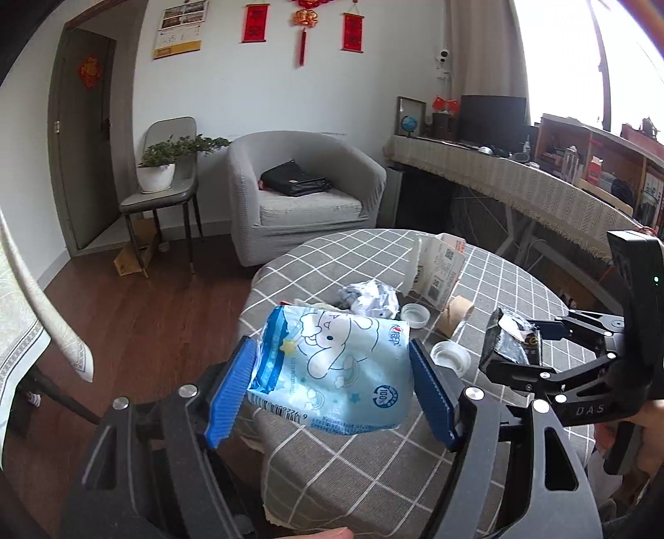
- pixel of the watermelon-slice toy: Can't see any watermelon-slice toy
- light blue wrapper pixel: column 332, row 373
